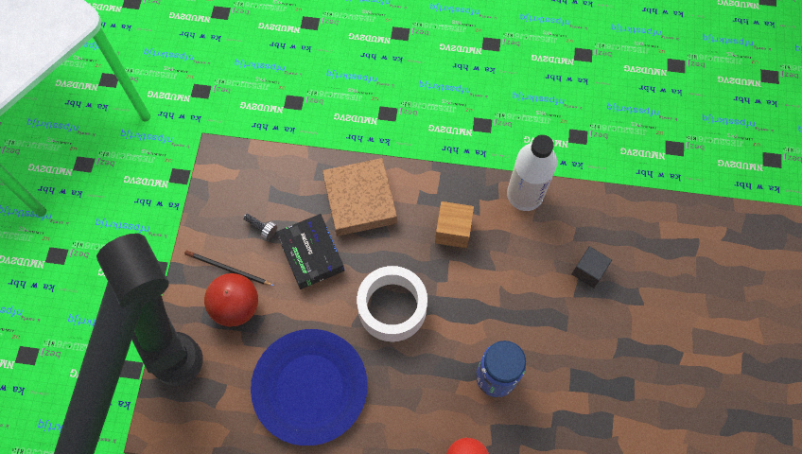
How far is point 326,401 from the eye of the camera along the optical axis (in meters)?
1.215

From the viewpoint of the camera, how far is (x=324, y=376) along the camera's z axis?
4.027 feet

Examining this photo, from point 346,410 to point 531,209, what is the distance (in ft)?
1.384

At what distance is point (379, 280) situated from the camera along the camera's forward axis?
4.096ft

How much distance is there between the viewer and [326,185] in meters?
1.308

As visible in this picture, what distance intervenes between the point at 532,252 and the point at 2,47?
4.399 ft

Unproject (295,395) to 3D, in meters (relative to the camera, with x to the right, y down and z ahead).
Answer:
(-0.152, 0.243, 1.217)

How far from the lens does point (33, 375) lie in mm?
2106

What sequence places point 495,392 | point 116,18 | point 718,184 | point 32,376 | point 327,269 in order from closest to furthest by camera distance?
point 495,392, point 327,269, point 32,376, point 718,184, point 116,18

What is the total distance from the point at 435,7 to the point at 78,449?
6.096 ft

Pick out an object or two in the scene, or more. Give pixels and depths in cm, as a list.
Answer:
- block [591, 267]: 125.2 cm
- bottle [532, 174]: 121.0 cm

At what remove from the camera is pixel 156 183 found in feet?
7.538

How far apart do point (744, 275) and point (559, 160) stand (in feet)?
3.520

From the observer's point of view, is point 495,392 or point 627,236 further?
point 627,236

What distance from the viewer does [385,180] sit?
4.306 feet

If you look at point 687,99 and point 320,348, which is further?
point 687,99

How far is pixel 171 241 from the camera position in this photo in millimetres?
2237

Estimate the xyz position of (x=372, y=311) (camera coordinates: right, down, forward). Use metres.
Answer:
(-0.043, 0.127, 1.267)
